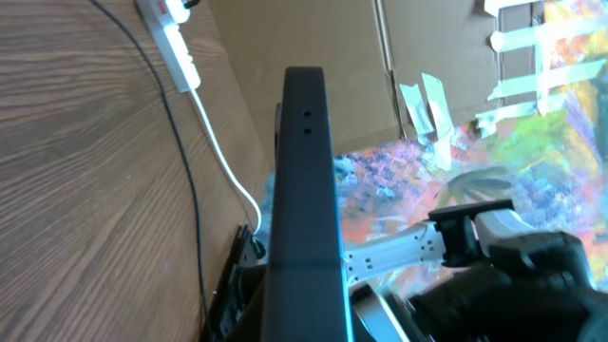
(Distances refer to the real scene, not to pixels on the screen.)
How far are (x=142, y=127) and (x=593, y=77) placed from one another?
123.8 centimetres

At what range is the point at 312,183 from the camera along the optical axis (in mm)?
79

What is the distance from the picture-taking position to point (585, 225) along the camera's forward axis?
116.9 centimetres

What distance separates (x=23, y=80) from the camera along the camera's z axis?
257mm

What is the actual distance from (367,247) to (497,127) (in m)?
0.79

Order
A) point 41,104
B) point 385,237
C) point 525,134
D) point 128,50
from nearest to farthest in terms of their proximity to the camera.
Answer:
point 41,104
point 128,50
point 385,237
point 525,134

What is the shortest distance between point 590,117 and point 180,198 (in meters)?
1.25

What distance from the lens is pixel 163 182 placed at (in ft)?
1.37

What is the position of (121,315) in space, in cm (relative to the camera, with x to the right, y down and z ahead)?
(-17.6, 13.8, 29.3)

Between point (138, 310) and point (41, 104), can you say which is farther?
point (138, 310)

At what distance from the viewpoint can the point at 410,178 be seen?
1074 mm

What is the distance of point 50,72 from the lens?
285 mm

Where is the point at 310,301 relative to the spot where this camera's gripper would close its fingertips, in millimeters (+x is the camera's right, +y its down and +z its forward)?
(2, -9, -36)

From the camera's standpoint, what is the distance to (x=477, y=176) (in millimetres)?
1075

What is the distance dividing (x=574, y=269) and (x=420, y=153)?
2.731ft

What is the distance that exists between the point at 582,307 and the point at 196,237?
17.12 inches

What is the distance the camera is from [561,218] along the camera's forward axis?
1.15m

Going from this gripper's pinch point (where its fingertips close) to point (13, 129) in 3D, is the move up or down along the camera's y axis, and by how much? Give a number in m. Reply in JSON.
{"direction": "up", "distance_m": 0.067}

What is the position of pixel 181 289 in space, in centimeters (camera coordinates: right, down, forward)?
(-15.9, 15.2, 39.6)

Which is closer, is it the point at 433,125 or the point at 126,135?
the point at 126,135

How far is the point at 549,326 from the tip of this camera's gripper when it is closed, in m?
0.17

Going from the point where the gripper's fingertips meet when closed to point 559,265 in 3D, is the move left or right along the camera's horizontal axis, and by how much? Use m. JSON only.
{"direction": "right", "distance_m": 0.200}

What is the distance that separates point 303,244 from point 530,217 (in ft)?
4.55

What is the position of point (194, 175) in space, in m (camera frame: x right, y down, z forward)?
(-0.181, 0.006, 0.506)

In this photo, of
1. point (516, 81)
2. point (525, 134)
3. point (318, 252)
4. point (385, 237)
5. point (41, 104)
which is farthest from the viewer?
point (525, 134)

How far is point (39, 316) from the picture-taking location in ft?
0.73

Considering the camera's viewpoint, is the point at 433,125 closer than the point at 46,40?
No
